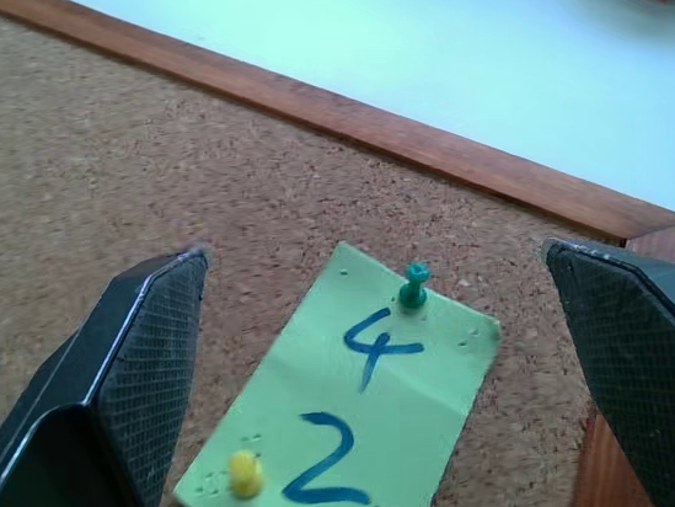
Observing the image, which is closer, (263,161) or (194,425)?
(194,425)

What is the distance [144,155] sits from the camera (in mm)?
160

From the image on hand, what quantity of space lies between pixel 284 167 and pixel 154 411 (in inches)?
4.11

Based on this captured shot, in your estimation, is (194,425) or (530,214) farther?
(530,214)

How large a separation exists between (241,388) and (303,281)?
0.03m

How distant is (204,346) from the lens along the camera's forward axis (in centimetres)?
12.8

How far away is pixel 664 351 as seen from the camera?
0.07 m

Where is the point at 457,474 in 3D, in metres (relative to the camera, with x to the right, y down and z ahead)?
(0.028, 0.051, 0.115)

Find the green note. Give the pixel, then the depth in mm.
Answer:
[359, 410], 120 mm

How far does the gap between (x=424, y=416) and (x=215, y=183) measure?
0.09 metres

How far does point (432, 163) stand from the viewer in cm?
16.3

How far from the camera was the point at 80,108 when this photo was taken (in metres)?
0.17

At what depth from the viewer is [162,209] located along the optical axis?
149mm

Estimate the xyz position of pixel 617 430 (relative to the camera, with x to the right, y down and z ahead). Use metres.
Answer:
(0.045, 0.028, 0.079)

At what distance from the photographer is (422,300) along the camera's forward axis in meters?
0.14

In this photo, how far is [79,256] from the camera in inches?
5.46

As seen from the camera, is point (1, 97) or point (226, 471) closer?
point (226, 471)

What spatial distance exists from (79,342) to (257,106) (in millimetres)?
128
